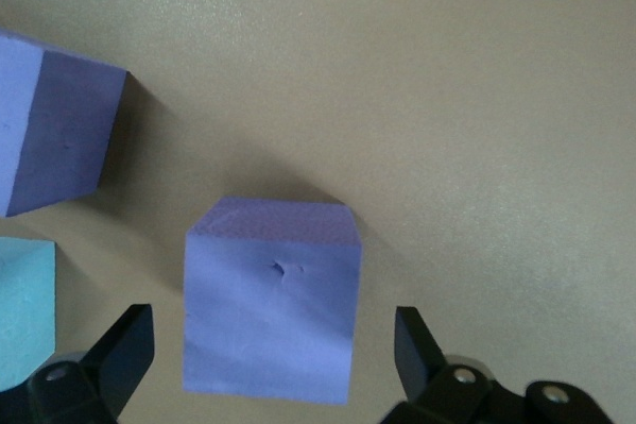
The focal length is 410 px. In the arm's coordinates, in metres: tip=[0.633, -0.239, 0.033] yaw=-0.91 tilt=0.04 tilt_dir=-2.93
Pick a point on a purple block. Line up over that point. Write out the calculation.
Purple block: pixel (272, 302)
Where the gripper would land: (273, 329)
Offset right in the picture ≈ 0.002 m
Offset up in the picture ≈ 0.020 m
Picture right, in the arm's axes = (cos(yaw), sin(yaw)) = (cos(-0.91), sin(-0.91)) = (0.614, -0.790)
Picture up, in the arm's axes = (-sin(yaw), cos(yaw)) = (0.790, 0.614)
Move = offset right × picture right + offset up × picture up = 0.002 × (0.614, -0.790) + 0.020 × (0.790, 0.614) = (0.017, 0.011) m
Goal = tip + move = (0.633, -0.239) + (0.017, 0.011) = (0.650, -0.228) m
Distance to move = √(0.017² + 0.011²) = 0.02025 m
Lined up already (within 0.02 m)? 0.02025 ≥ 0.02, so no
